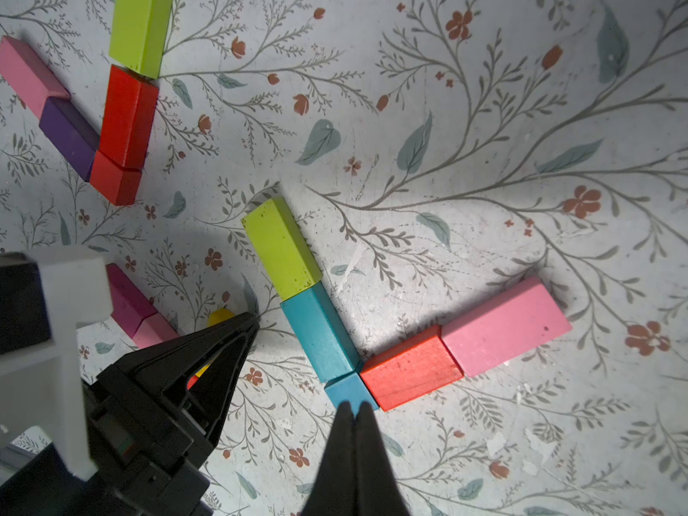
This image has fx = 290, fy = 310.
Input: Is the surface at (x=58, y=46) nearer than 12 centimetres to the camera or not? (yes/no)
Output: No.
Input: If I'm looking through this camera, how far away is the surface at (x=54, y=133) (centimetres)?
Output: Looking through the camera, the surface at (x=54, y=133) is about 24.3 centimetres away.
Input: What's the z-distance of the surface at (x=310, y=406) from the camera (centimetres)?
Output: The camera depth at the surface at (x=310, y=406) is 23.2 centimetres.
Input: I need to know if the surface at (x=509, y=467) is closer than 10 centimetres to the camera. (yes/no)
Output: No.
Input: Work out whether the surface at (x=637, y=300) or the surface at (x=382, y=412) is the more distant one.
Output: Between the surface at (x=637, y=300) and the surface at (x=382, y=412), the greater distance from the camera belongs to the surface at (x=382, y=412).
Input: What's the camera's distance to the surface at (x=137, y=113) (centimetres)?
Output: The surface at (x=137, y=113) sits 21.3 centimetres from the camera.
